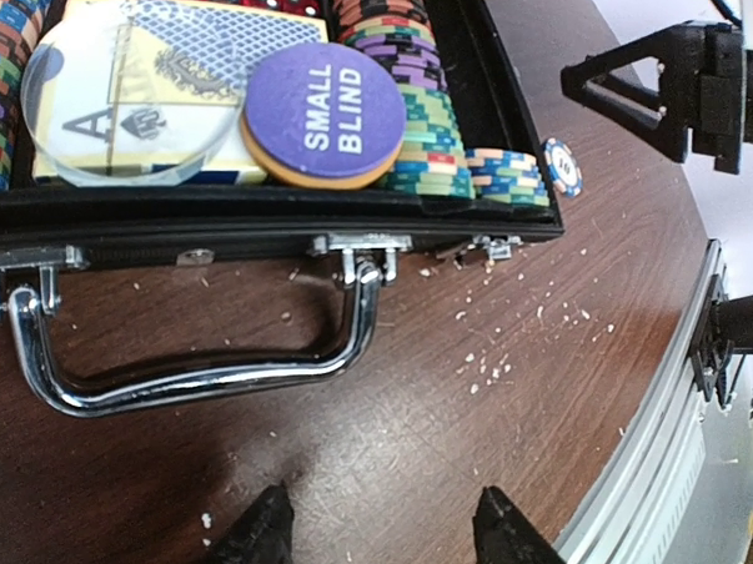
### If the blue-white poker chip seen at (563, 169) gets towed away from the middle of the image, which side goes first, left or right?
Right

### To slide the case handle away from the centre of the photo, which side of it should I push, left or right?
Right

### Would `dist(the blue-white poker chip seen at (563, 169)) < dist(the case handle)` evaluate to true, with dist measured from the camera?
No

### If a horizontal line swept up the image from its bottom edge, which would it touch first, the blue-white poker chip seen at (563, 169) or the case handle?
The case handle

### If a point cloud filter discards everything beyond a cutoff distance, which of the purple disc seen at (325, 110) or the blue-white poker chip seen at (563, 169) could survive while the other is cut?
The purple disc

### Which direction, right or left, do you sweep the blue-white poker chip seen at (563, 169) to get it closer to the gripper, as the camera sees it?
Left

